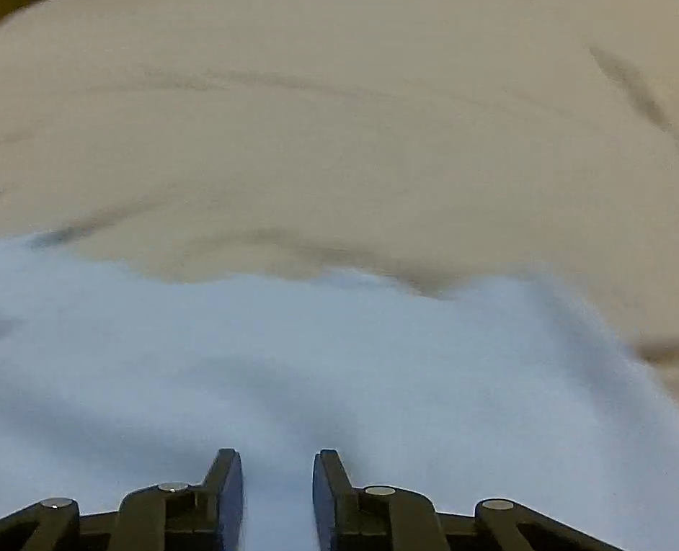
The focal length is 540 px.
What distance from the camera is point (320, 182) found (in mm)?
281

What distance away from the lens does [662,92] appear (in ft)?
1.22

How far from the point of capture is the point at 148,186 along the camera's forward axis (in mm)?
285

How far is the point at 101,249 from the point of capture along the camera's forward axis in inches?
9.48

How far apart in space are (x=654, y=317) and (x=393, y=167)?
155 millimetres

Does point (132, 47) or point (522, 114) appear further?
point (132, 47)

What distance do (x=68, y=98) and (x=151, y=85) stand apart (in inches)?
2.86

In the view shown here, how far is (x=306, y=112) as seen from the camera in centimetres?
35.3

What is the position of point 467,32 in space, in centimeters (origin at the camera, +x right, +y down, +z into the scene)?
(13.3, -25.2, 50.9)

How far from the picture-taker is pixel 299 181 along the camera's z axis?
0.28m

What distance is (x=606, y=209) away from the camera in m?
0.26

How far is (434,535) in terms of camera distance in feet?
0.26

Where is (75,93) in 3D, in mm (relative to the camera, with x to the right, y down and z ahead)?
(-217, -162, 404)

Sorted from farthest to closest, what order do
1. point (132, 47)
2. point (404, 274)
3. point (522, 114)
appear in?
point (132, 47), point (522, 114), point (404, 274)

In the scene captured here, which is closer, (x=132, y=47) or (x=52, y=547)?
(x=52, y=547)

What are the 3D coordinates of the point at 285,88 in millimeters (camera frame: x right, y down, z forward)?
(-38, -140, 387)

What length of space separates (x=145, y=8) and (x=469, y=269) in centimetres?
62.8

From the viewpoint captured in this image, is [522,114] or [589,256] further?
[522,114]

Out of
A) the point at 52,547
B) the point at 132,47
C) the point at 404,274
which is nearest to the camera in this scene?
the point at 52,547

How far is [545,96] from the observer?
1.253 ft

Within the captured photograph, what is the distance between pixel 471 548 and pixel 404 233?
0.575ft

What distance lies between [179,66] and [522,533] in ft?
1.48

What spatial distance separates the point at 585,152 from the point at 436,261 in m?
0.16
